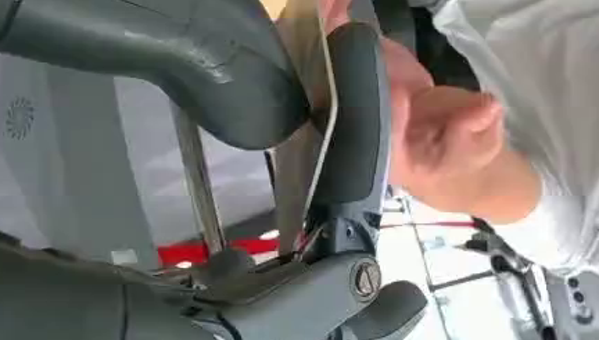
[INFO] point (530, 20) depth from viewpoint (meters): 0.7
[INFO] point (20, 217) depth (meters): 3.5
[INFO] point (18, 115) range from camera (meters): 1.3
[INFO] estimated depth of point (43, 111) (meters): 1.2
